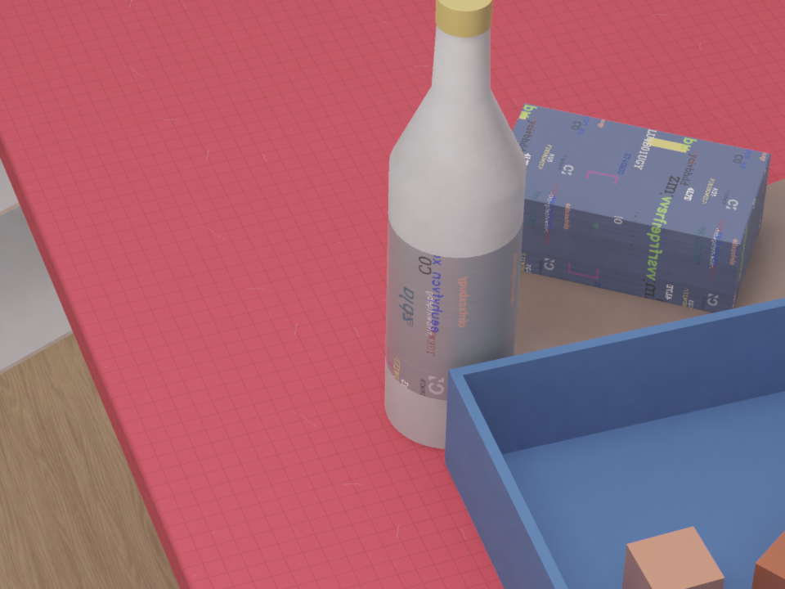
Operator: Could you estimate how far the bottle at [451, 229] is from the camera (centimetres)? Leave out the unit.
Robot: 150
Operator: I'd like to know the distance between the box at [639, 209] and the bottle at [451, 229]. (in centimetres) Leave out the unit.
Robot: 22
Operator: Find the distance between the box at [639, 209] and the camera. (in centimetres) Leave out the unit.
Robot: 169
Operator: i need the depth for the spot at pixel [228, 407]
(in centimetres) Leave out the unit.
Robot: 164
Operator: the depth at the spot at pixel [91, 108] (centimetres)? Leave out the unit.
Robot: 185
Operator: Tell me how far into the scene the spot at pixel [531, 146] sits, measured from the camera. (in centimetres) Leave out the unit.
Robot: 173
